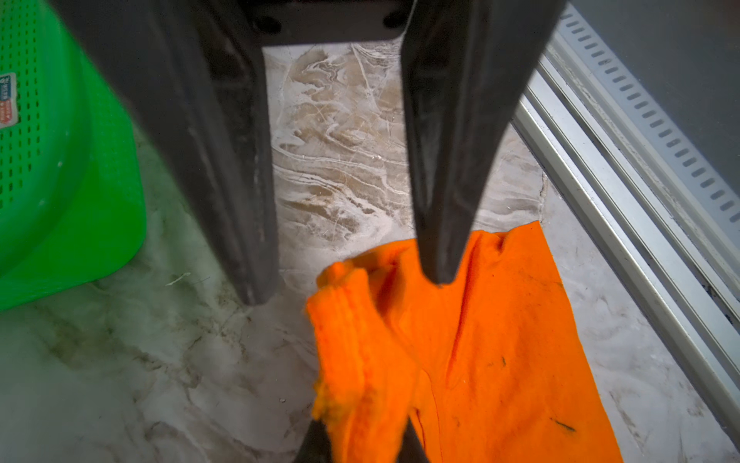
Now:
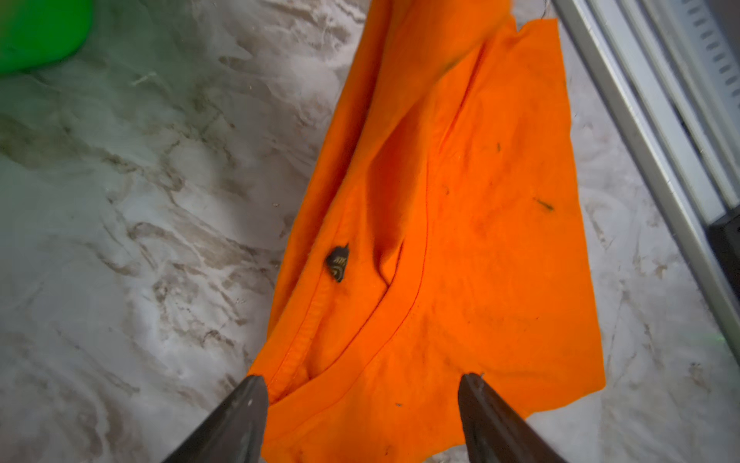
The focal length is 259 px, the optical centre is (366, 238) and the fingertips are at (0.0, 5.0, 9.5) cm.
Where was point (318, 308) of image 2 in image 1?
out of view
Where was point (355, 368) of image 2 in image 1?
out of view
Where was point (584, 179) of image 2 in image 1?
[603, 363]
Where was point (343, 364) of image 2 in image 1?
out of view
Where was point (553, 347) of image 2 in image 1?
out of view
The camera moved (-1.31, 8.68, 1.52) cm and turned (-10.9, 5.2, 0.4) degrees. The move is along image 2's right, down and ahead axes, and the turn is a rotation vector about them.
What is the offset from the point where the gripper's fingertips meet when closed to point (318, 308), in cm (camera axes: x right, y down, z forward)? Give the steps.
In image 1: out of view, so can't triangulate
Estimated depth ≈ 15.2 cm
Right of the camera ≈ -2.8 cm
Down from the camera ≈ 3.9 cm
Offset = (right, down, depth) − fingertips = (-2.8, 3.9, 15.2) − (0.0, 5.0, 9.5) = (-2.8, -1.1, 5.7) cm
Would the fingertips close on that exact spot? no
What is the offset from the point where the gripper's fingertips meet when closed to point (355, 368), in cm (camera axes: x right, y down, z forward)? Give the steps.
In image 1: out of view, so can't triangulate
Estimated depth ≈ 15.4 cm
Right of the camera ≈ -0.6 cm
Down from the camera ≈ 7.2 cm
Offset = (right, down, depth) − fingertips = (-0.6, 7.2, 15.4) − (0.0, 5.0, 9.5) = (-0.6, 2.2, 5.9) cm
Would the fingertips close on that exact spot? no
